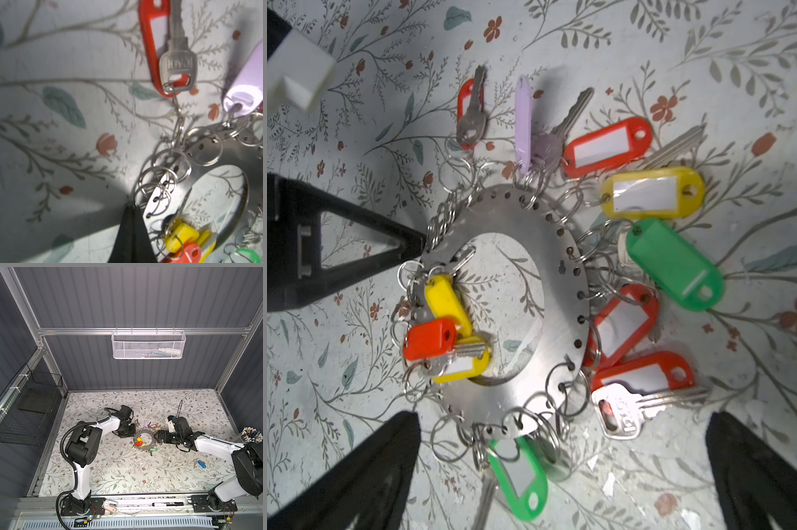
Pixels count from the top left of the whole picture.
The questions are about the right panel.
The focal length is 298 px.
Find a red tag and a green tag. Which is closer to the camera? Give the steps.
Red tag: at (430, 338), depth ≈ 19.0 cm
Green tag: at (517, 477), depth ≈ 16.6 cm
Depths: 16.6 < 19.0
Answer: green tag
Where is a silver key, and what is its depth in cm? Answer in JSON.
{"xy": [641, 407], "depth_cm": 13.9}
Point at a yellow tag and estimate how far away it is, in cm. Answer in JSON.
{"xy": [447, 298], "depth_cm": 19.4}
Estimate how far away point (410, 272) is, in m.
0.227
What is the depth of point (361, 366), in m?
0.244
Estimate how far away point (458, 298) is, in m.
0.201
